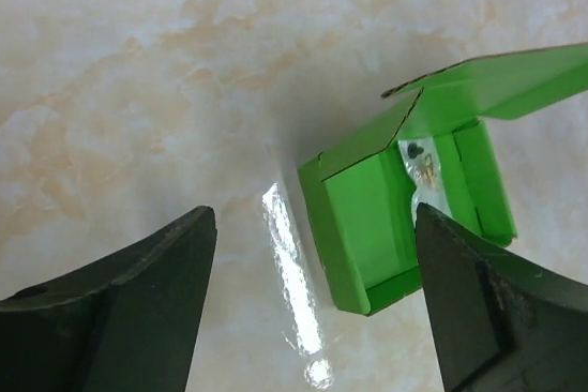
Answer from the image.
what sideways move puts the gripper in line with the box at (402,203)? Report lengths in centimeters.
Right: 5.5cm
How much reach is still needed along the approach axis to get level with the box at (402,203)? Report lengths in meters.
0.066m
